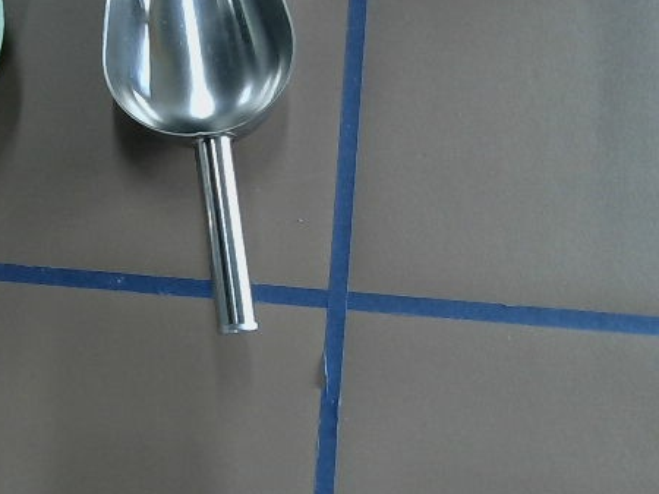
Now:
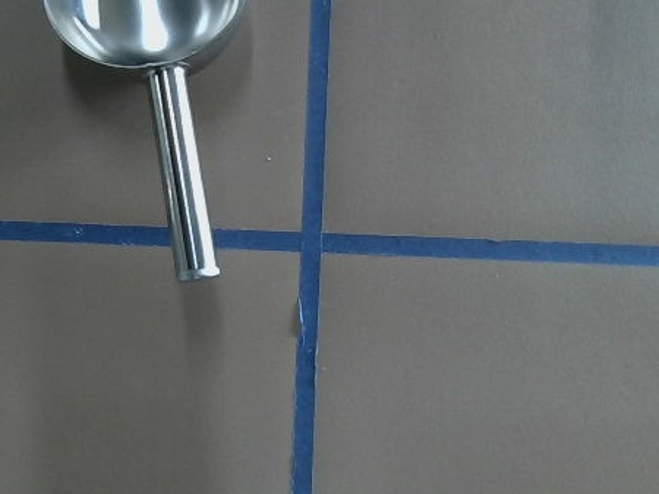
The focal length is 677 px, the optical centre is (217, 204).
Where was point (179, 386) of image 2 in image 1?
[208, 430]
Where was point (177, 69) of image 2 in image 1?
[224, 138]
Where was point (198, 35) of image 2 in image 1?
[240, 105]
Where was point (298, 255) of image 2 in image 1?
[324, 311]
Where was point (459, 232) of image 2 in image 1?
[474, 296]
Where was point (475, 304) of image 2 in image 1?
[488, 364]
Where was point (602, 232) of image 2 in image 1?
[607, 301]
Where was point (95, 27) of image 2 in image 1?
[148, 94]
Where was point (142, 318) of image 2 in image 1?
[176, 365]
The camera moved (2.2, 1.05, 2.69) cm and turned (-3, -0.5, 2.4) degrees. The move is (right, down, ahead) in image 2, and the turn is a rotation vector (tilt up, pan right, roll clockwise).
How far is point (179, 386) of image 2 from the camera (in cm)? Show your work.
Match in image 1: (208, 430)
Lens distortion: small
Corrected for the turn = (208, 430) rotated by (3, 0.5, -2.4) degrees = (223, 391)
Parallax in x = 223 - 179 = 44 px
Pixels from centre = 223 - 217 = 6 px
Depth = (focal length · move right - pixels from centre · move ahead) / parallax = (677 · 2.2 - 6 · 2.69) / 44 = (1489.4 - 16.14) / 44 = 1473.26 / 44 = 33.5 cm
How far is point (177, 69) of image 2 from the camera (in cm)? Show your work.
Match in image 1: (224, 138)
Lens distortion: small
Corrected for the turn = (224, 138) rotated by (3, 0.5, -2.4) degrees = (226, 102)
Parallax in x = 226 - 177 = 49 px
Pixels from centre = 226 - 217 = 9 px
Depth = (focal length · move right - pixels from centre · move ahead) / parallax = (677 · 2.2 - 9 · 2.69) / 49 = (1489.4 - 24.21) / 49 = 1465.19 / 49 = 29.9 cm
